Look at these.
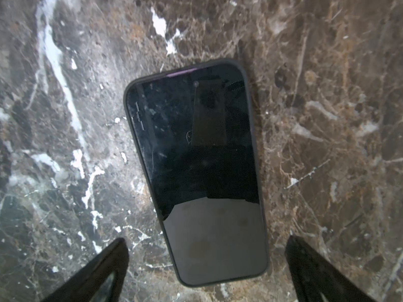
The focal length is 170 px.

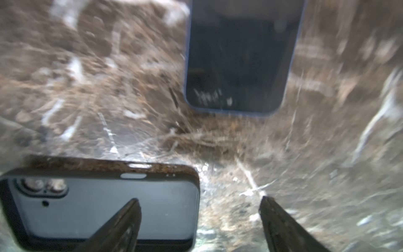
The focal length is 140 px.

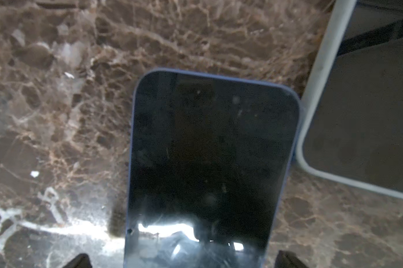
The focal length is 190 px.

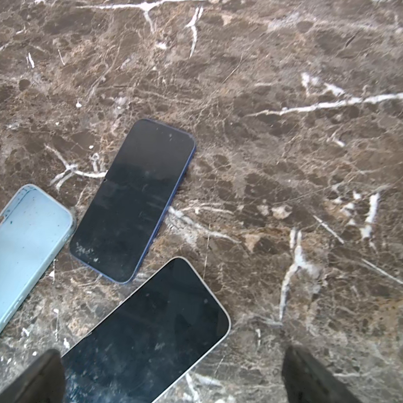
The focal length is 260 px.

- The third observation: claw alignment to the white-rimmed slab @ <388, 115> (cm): 8.7 to the right, 6.4 up
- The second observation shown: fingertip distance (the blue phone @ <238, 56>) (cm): 9.6
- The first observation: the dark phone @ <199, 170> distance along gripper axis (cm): 3.4
